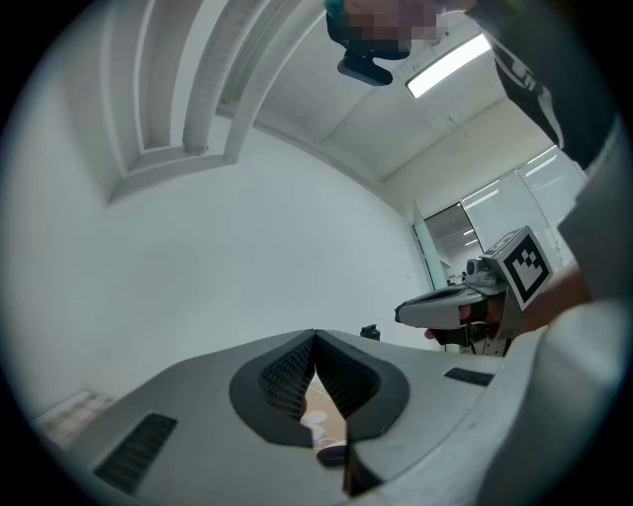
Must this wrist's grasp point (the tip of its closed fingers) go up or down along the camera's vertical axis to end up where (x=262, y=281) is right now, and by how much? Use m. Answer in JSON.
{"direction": "down", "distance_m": 0.069}

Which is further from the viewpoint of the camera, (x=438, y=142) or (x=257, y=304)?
(x=438, y=142)

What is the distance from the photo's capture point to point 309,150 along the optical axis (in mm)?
1590

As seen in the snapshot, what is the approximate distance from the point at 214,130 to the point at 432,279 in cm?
322.7

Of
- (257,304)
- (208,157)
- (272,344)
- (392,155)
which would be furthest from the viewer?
(392,155)

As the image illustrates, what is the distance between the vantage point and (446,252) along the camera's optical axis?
2390mm

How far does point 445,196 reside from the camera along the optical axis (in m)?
2.06

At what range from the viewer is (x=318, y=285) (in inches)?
31.03

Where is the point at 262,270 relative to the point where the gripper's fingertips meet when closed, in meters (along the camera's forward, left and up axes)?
(0.523, 0.247, -0.024)

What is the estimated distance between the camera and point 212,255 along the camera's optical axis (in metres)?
0.52

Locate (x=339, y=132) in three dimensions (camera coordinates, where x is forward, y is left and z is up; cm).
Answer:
(186.8, -34.2, 180.3)

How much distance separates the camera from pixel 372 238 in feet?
4.40

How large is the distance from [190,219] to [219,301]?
1.186 feet

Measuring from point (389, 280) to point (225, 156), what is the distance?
5.032ft

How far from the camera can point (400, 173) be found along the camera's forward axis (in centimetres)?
263.0

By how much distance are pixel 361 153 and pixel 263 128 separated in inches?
67.18

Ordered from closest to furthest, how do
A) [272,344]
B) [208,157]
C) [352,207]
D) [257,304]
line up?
1. [272,344]
2. [257,304]
3. [208,157]
4. [352,207]

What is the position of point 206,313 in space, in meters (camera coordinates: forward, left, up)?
(0.440, 0.395, -0.219)

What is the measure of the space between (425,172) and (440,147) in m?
0.58

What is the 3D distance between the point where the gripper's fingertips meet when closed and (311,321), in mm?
635

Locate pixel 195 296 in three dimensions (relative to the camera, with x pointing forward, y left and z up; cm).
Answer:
(43.7, 43.6, -15.9)

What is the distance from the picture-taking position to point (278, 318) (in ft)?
1.95

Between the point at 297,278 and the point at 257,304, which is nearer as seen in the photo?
the point at 257,304

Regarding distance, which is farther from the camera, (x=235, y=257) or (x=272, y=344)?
(x=235, y=257)

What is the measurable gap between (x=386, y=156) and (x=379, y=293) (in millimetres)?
2527

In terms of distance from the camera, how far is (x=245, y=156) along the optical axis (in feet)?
2.61

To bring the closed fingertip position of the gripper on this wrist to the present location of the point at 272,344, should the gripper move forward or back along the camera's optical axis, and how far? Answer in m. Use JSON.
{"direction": "back", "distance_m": 0.036}
